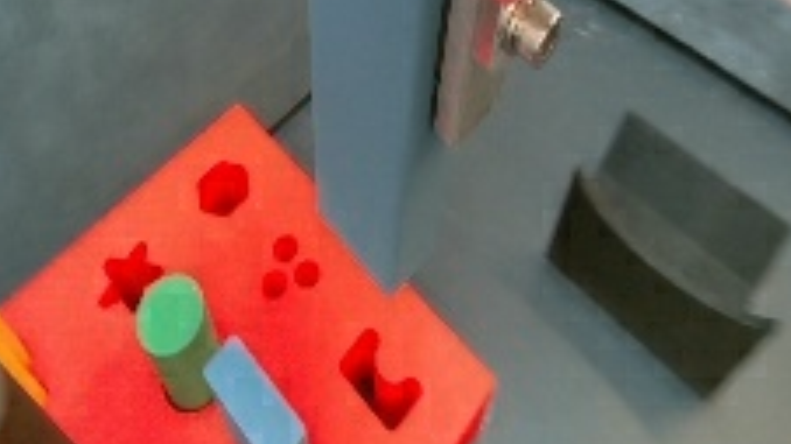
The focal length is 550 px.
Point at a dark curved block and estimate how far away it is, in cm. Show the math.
Location: (617, 242)
Edges: (593, 177), (769, 332)
Size in pixels = sqrt((769 - 593)**2 + (332 - 177)**2) = 235 px
True size ~ 14.7 cm
Depth = focal length * true size / size in pixels = 550 * 14.7 / 235 = 34.4 cm
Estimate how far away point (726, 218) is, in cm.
38.0
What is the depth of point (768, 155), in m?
0.44
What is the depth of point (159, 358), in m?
0.26
